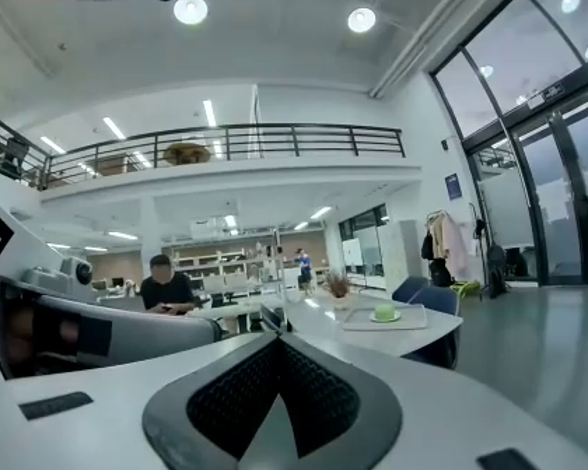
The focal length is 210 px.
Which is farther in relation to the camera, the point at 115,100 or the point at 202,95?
the point at 202,95

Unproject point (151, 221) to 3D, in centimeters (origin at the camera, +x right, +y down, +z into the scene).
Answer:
(-224.8, -20.7, 294.8)

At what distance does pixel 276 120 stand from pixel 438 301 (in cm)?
414.9

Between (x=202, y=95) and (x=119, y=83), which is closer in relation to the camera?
(x=119, y=83)

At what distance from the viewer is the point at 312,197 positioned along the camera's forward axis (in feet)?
17.144

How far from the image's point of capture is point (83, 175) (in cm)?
309.3

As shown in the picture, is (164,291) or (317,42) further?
(317,42)

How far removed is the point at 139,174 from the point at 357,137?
4.321 meters

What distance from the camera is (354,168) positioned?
12.775 ft

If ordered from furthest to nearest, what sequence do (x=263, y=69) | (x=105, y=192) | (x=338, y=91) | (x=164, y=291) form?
(x=338, y=91), (x=263, y=69), (x=105, y=192), (x=164, y=291)

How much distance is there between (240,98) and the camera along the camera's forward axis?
200.36 inches

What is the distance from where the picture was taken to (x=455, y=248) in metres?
3.286

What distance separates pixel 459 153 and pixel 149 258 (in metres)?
5.727

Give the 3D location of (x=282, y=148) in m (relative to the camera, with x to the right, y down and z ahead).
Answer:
(-0.213, -1.634, 3.842)

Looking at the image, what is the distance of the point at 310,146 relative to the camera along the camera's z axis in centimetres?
399.8

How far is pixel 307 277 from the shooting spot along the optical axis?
6645 millimetres

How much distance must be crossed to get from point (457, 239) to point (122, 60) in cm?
734.8

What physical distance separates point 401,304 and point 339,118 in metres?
4.361

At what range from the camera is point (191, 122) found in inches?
216.73

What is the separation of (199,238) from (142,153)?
2109 millimetres

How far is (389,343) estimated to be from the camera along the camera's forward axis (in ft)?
2.361

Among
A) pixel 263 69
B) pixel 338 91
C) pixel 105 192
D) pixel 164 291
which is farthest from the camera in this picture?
pixel 338 91

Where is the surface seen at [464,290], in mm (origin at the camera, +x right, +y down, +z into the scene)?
(2819, 913, 2975)
